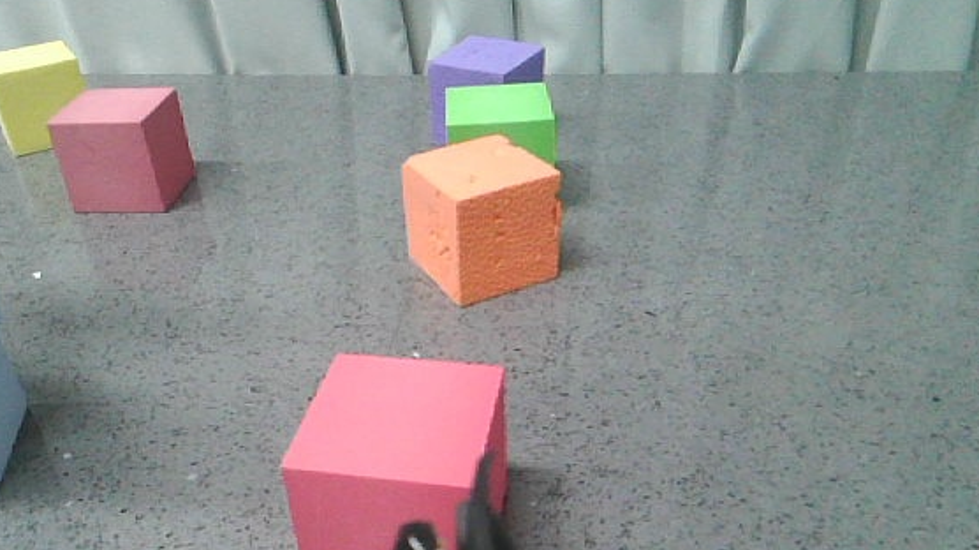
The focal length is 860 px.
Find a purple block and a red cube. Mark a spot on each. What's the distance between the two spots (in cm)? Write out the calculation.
Purple block: pixel (479, 60), depth ≈ 58.1 cm
Red cube: pixel (122, 148), depth ≈ 52.9 cm
Difference in the image plane ≈ 23.1 cm
Depth difference = 58.1 - 52.9 = 5.2 cm
Distance = √(difference in the image plane² + depth difference²) = √(23.1² + 5.2²) = 23.7 cm
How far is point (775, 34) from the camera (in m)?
0.682
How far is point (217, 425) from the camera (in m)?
0.379
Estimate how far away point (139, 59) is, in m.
0.787
